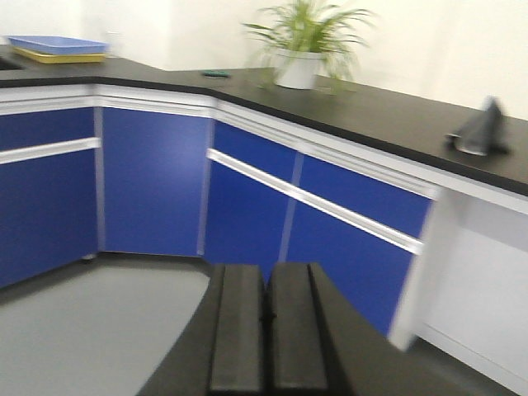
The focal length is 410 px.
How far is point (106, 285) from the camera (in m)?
1.533
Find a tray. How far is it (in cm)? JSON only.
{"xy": [26, 43], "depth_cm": 143.7}
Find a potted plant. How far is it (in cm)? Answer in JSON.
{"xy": [312, 33], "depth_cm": 141.5}
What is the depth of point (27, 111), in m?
1.221
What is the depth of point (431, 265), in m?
1.156
